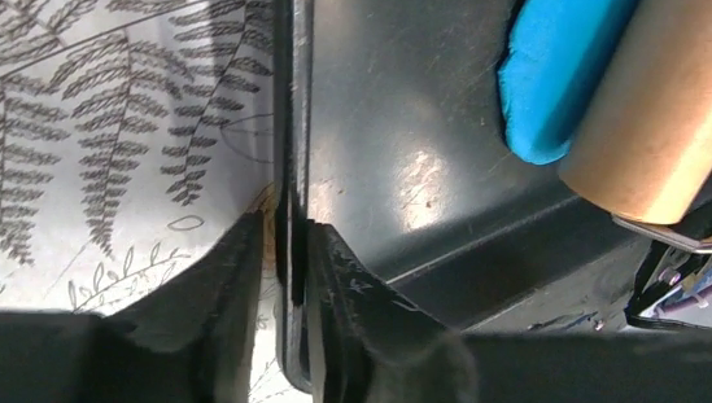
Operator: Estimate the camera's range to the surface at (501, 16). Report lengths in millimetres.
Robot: 160 mm
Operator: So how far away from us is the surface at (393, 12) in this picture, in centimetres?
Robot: 13.6 cm
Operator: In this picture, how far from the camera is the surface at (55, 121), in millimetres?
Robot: 103 mm
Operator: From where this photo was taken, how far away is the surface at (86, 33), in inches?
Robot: 3.8 in
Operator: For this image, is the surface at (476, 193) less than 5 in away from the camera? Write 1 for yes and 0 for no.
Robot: 0
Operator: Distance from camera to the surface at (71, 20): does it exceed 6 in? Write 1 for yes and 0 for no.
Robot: 0
